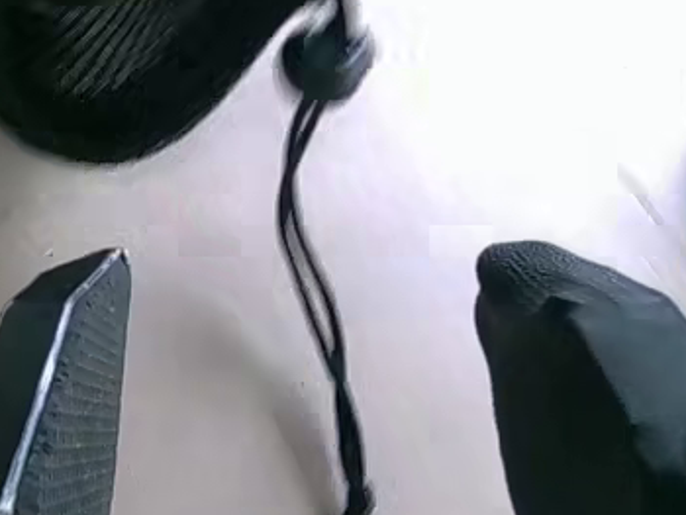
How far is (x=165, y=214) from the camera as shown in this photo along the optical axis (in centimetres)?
14.8

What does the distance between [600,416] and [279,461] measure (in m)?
0.079

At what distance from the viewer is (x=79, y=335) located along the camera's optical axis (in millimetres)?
75

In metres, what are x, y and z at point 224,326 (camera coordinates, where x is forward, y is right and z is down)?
(0.144, -0.022, 0.013)

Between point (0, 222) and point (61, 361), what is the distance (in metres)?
0.074

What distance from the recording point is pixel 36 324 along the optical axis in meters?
0.072

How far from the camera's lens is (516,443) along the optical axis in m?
0.088

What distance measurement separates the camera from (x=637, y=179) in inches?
9.42

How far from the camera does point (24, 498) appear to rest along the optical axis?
5.7 centimetres

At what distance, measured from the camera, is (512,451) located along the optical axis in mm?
90

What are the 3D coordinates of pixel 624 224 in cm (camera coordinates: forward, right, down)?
(22.5, 7.6, -1.0)

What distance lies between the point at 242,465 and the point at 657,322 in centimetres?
8.0

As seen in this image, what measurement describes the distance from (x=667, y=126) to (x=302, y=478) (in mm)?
183

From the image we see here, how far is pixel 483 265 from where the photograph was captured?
0.102m

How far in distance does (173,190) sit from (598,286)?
0.092 meters

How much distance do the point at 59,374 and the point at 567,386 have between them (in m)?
0.046

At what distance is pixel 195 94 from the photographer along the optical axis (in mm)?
128

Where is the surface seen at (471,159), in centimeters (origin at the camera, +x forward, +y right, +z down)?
(20.3, 3.2, -2.5)
